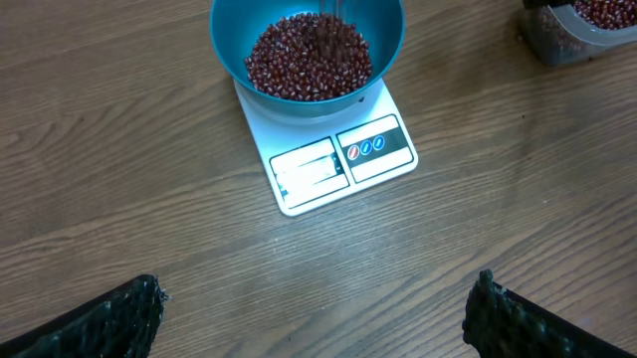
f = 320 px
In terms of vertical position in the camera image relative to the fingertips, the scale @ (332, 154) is further up.
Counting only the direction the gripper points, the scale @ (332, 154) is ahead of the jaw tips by 9.3 inches.
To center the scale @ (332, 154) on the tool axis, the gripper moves 0.5 inches to the right and 2.0 inches down.
